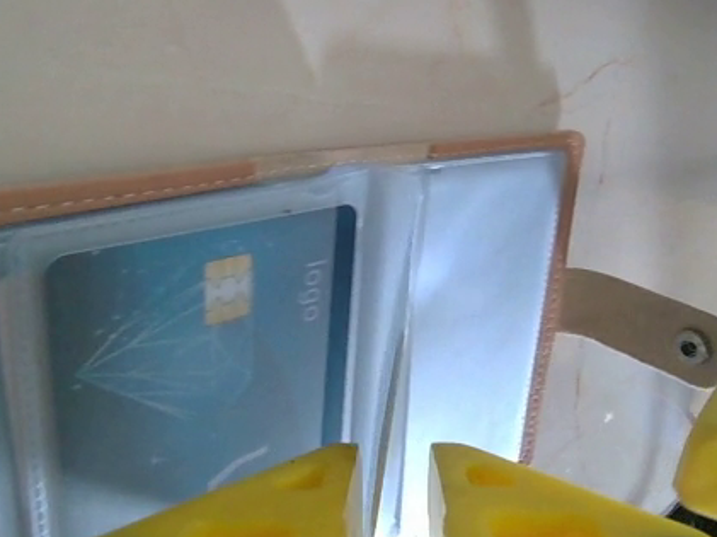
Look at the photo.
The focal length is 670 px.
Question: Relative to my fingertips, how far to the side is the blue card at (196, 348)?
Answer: left: 3.1 cm

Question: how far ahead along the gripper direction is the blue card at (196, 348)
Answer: 1.8 cm

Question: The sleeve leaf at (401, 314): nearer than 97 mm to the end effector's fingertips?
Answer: yes

